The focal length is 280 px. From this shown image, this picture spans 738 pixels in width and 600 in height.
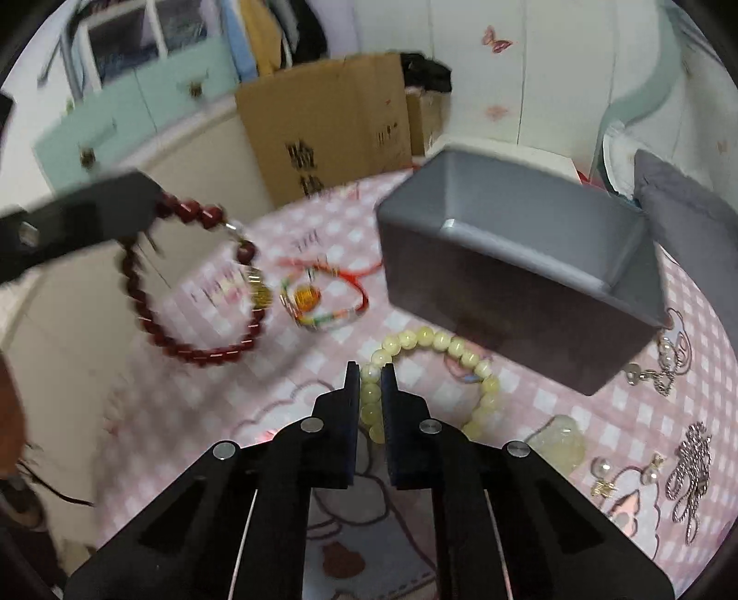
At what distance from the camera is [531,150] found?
0.98m

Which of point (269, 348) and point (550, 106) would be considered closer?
point (269, 348)

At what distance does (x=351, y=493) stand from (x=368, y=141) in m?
0.74

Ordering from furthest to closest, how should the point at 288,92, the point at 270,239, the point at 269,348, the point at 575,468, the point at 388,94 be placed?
1. the point at 388,94
2. the point at 288,92
3. the point at 270,239
4. the point at 269,348
5. the point at 575,468

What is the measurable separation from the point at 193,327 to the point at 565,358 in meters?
0.24

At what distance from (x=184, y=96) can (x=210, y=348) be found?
93.8cm

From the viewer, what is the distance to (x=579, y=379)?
0.353 feet

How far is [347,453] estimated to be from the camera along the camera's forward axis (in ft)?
0.23

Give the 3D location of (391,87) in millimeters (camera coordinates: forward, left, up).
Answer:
(673, -67, 632)

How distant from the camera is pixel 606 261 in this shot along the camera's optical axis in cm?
14.0

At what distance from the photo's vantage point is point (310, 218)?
9.66 inches

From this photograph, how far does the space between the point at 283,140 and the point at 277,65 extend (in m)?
0.40

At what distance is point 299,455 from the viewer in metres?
0.07

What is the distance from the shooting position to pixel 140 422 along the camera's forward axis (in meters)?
0.14

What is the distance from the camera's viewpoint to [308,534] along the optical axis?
0.316ft

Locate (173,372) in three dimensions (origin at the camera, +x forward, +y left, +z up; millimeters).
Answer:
(162, 138, -51)

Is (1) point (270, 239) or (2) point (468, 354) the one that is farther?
(1) point (270, 239)

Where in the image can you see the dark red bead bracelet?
(193, 295)
